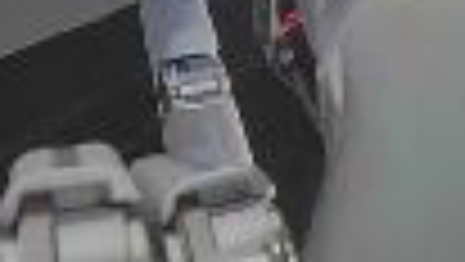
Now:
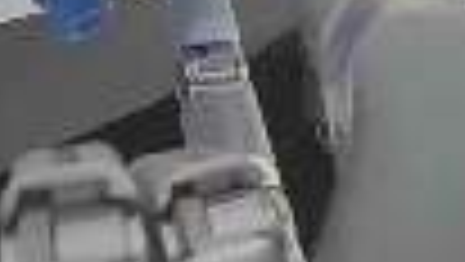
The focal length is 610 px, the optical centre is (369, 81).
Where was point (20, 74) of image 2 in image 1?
out of view
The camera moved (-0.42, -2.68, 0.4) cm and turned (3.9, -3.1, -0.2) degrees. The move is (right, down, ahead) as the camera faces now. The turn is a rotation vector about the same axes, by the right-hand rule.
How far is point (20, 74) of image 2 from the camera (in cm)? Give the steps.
Same point in image 1: out of view, so can't triangulate
Depth by eye: about 22.9 cm
